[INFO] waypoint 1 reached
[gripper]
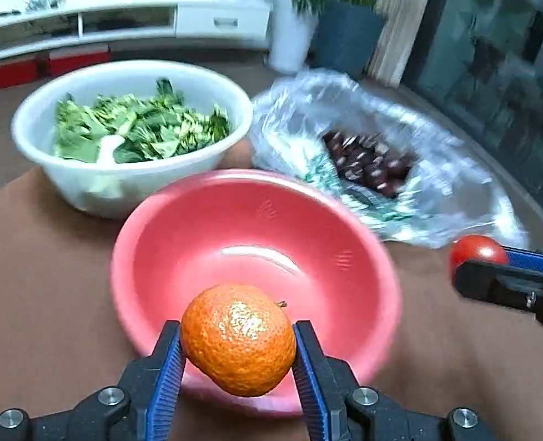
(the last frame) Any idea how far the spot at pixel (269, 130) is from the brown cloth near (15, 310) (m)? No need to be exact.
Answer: Straight line: 0.28m.
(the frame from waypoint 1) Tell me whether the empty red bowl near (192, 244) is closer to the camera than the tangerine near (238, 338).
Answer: no
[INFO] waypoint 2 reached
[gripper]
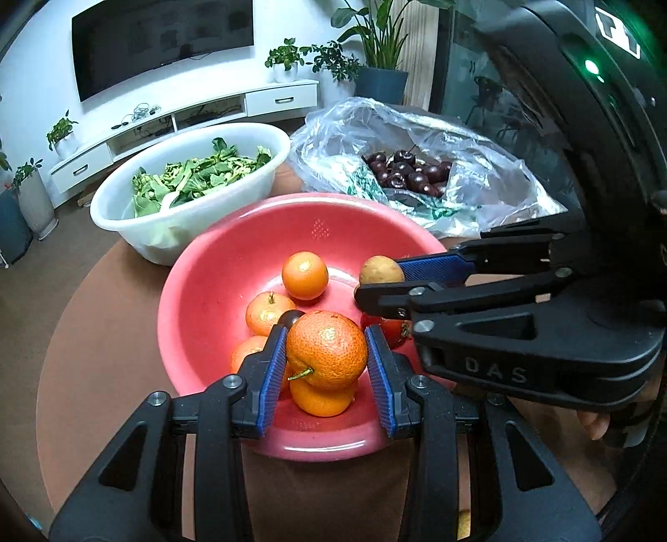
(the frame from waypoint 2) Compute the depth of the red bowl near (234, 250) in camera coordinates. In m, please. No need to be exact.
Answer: 0.20m, roughly.
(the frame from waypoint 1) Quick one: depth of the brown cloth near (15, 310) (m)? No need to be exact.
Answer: Approximately 0.21m.
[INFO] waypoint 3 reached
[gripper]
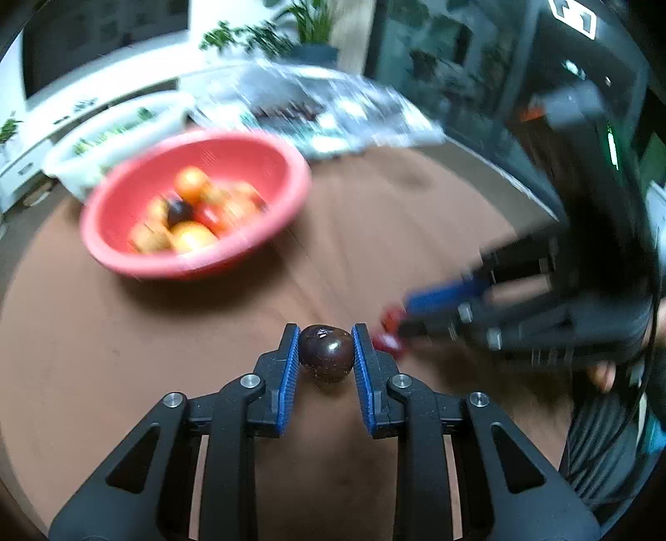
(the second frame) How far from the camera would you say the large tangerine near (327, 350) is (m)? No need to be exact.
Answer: 0.10m or so.
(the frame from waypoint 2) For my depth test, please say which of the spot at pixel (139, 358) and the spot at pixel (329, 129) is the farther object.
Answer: Looks like the spot at pixel (329, 129).
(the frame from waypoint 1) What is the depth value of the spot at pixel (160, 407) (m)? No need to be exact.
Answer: Around 0.07m.
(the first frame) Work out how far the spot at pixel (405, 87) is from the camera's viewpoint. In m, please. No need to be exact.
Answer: Close to 2.50m.
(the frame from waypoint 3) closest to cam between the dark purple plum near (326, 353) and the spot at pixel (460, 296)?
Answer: That would be the dark purple plum near (326, 353).
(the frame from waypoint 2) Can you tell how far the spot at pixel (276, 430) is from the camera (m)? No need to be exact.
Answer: Its depth is about 0.10m.
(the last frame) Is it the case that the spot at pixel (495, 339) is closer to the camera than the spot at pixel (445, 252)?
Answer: yes
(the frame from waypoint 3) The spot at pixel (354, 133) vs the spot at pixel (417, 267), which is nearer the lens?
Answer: The spot at pixel (417, 267) sits closer.
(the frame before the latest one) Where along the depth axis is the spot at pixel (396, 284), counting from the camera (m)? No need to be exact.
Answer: Looks like 0.12m.
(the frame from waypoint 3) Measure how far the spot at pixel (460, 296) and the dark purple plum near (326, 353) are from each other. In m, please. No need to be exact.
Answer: Approximately 0.09m.
